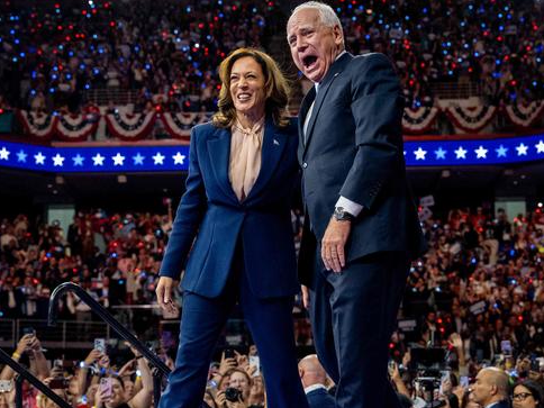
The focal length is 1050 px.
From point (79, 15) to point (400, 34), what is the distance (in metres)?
8.07

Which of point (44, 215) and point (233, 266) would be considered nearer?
point (233, 266)

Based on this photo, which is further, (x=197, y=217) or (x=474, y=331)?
(x=474, y=331)

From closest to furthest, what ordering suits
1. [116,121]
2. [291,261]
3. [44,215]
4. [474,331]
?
[291,261] → [474,331] → [116,121] → [44,215]

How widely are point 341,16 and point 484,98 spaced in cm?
440

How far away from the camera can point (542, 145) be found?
2171cm

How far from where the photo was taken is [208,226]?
3.87m

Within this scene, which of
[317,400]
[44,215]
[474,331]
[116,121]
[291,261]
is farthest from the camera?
[44,215]

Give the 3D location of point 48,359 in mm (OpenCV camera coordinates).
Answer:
(-3213, 2234, 15198)

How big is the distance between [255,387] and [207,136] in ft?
14.6

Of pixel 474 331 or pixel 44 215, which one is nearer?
pixel 474 331

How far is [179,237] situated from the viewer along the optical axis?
3.91 meters

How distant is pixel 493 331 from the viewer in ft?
48.5

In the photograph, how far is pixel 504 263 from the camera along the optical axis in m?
18.2

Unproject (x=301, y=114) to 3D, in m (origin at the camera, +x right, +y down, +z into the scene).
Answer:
(0.11, -0.32, 3.72)

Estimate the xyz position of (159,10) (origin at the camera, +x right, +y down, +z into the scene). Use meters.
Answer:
(-2.78, -4.77, 25.98)

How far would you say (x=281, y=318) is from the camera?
374 cm

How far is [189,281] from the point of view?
12.4 feet

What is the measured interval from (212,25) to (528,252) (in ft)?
32.0

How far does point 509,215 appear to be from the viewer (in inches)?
1015

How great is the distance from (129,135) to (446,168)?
264 inches

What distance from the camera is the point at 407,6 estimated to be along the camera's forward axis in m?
25.5

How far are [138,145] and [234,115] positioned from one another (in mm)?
18101
